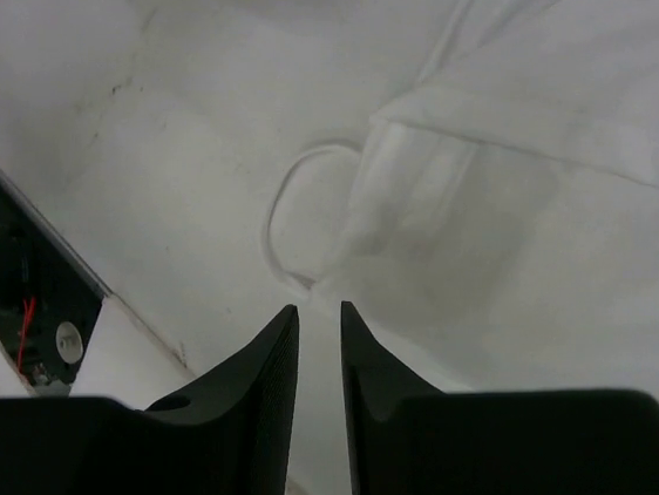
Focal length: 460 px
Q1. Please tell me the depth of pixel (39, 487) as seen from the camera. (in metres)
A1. Approx. 0.030 m.

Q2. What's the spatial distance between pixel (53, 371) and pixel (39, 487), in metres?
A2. Approx. 0.369 m.

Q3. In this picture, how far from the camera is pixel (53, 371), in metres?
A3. Approx. 0.340 m.

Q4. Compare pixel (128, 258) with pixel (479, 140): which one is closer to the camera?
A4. Pixel (479, 140).

